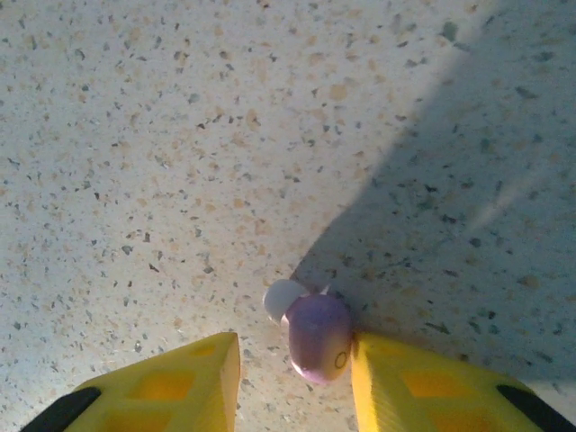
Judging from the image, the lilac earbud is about three centimetres long.
